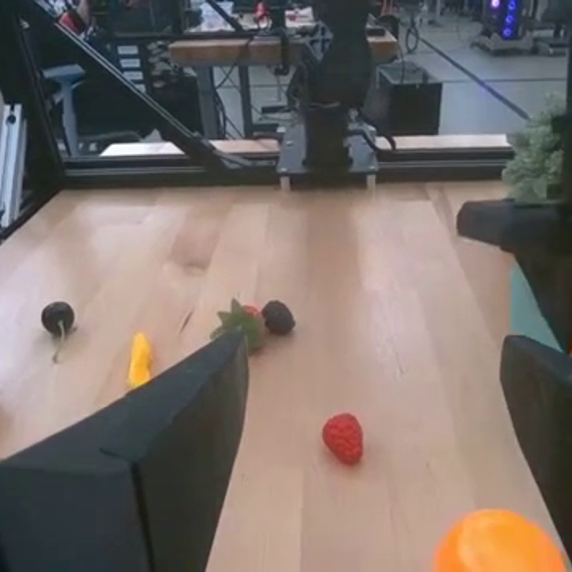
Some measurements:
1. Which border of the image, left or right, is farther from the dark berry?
right
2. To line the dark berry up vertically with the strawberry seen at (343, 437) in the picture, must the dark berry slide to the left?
no
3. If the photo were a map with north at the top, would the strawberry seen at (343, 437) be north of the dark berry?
no
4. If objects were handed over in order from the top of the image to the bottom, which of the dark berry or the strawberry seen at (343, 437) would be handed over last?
the strawberry
